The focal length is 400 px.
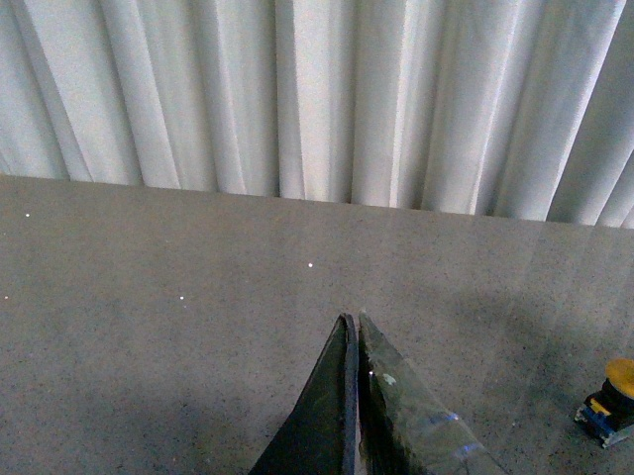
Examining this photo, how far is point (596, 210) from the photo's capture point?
25.68 inches

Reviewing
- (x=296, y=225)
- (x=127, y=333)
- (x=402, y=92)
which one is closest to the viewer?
(x=127, y=333)

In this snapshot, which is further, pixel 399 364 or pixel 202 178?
pixel 202 178

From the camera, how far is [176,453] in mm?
318

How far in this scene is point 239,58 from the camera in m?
0.611

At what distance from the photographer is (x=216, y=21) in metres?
0.562

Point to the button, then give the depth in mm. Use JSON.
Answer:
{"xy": [616, 397], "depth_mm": 309}

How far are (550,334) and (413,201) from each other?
35.2cm

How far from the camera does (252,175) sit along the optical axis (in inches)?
28.90

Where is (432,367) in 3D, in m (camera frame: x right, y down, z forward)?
(0.116, 0.124, 0.394)

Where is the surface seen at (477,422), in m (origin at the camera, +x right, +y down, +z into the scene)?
(0.140, 0.155, 0.341)

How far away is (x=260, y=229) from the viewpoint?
0.648 meters

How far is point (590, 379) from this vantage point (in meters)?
0.380

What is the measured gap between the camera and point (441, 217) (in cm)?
69.6

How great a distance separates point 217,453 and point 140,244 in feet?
1.242

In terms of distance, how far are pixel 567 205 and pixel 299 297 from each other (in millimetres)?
504

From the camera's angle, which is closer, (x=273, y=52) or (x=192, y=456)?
(x=192, y=456)

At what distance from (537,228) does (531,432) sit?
417 mm
